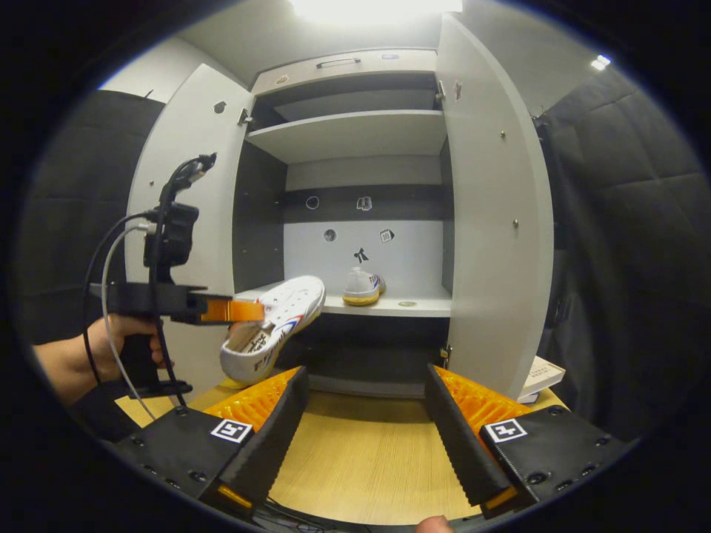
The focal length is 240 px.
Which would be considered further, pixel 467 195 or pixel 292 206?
pixel 292 206

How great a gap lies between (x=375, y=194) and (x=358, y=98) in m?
0.336

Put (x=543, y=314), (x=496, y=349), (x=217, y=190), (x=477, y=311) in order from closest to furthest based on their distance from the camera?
(x=543, y=314), (x=496, y=349), (x=477, y=311), (x=217, y=190)

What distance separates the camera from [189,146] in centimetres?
30.6

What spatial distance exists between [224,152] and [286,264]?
45.1 centimetres

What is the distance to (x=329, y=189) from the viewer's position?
69.6 centimetres

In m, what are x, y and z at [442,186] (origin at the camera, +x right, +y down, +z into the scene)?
(0.252, -0.267, 0.624)

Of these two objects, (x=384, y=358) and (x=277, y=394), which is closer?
(x=277, y=394)

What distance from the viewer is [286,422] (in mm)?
90

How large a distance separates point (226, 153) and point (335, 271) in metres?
0.489

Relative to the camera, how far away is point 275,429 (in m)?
0.074

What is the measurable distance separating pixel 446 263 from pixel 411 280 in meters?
0.128

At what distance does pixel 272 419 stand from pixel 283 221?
72.2 centimetres

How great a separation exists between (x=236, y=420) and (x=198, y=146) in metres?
0.494

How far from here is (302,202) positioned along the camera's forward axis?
28.22 inches

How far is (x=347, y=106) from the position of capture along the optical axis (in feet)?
1.782

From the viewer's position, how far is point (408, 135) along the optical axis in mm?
485

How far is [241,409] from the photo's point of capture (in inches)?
3.27

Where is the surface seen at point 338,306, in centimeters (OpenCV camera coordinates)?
(-3.4, 8.6, 44.4)

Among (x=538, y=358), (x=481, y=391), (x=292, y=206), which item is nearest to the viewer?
(x=481, y=391)

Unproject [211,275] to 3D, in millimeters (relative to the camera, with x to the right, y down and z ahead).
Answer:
(-293, 18, 417)

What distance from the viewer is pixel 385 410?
0.466 metres

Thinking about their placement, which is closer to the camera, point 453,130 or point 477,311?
point 477,311
